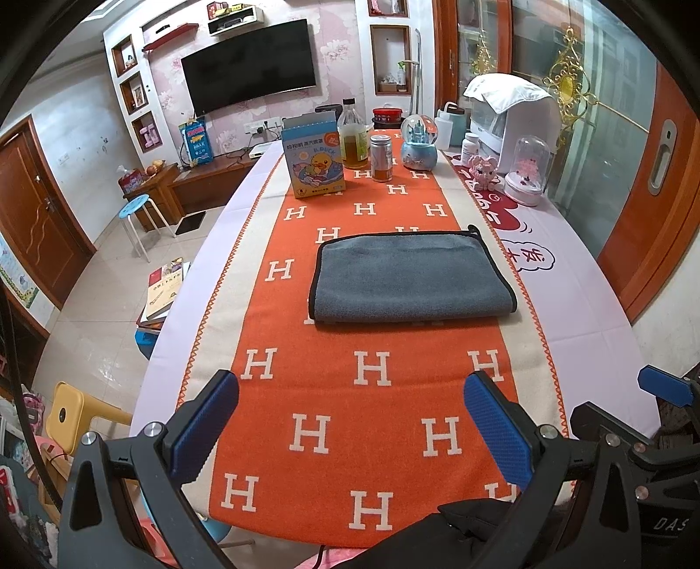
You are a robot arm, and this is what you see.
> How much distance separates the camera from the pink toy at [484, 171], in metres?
Approx. 0.546 metres
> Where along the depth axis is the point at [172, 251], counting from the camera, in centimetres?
Approx. 181.9 centimetres
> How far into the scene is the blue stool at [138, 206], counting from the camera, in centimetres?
Approx. 151.0 centimetres
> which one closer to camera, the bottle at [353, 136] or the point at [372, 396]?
The point at [372, 396]
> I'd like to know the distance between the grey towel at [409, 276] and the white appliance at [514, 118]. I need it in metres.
Approx. 0.549 metres
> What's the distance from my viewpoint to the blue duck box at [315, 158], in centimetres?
Approx. 52.8 centimetres
